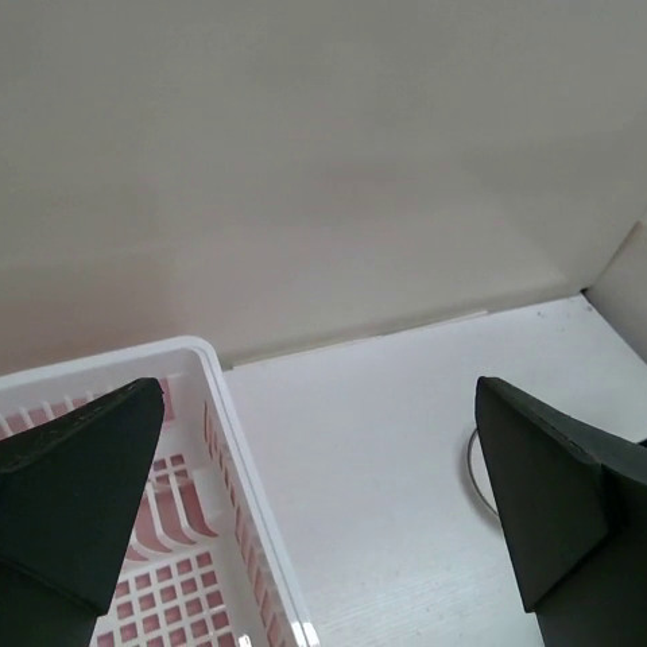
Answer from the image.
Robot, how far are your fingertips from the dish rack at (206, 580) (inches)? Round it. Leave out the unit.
18
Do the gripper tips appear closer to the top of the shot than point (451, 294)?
no
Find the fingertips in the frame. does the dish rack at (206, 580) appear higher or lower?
lower
